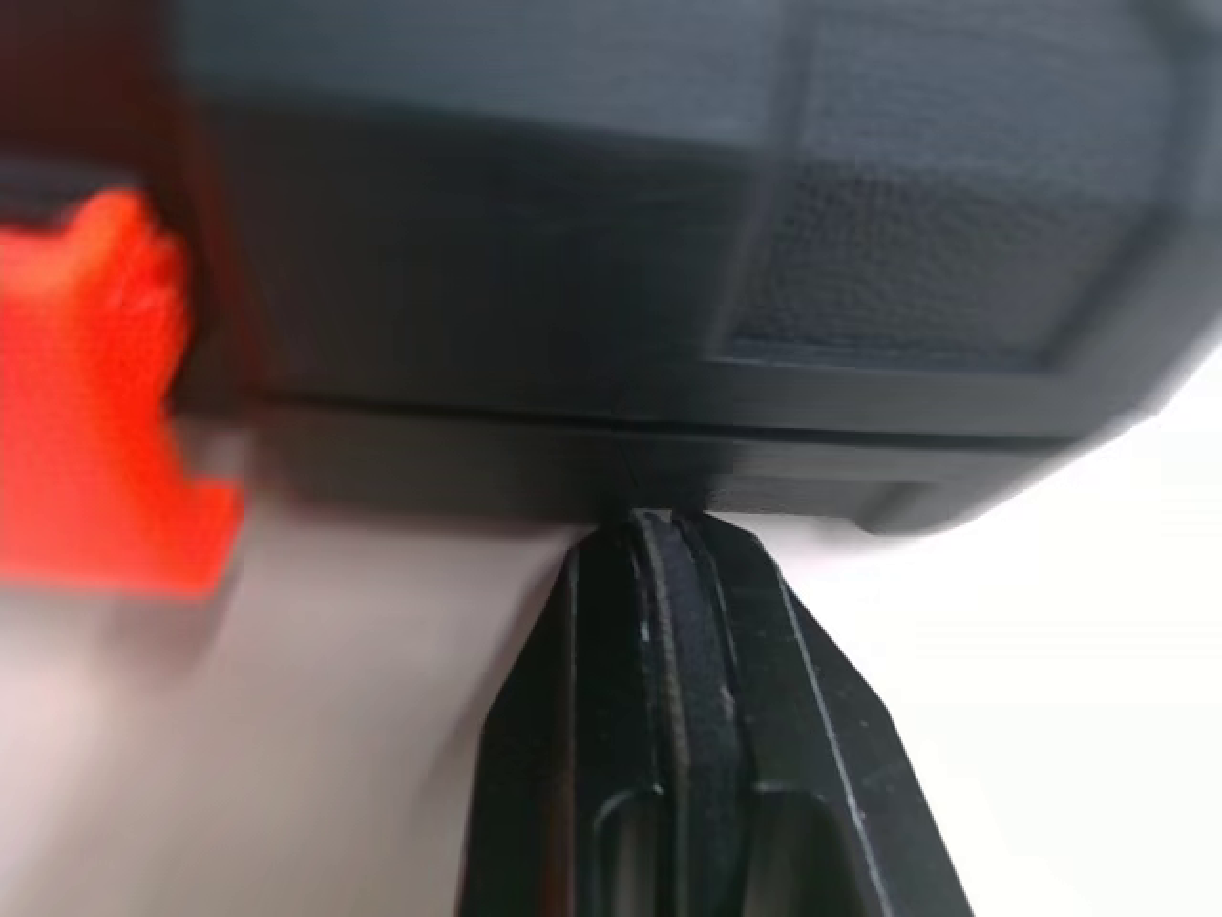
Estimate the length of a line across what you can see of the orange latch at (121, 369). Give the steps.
Actual span ≈ 3.2 cm
Endpoints: (121, 191), (121, 589)
Span in the image = 589 - 191 = 398 px
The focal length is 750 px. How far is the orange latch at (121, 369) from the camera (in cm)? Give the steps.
Depth = focal length · actual span / span in the image = 750 · 3.2 / 398 = 6.0 cm
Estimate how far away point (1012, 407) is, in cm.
6.7
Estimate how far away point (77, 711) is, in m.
0.08
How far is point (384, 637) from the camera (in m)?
0.09
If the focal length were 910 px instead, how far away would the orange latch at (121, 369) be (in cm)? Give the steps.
Depth = focal length · actual span / span in the image = 910 · 3.2 / 398 = 7.3 cm
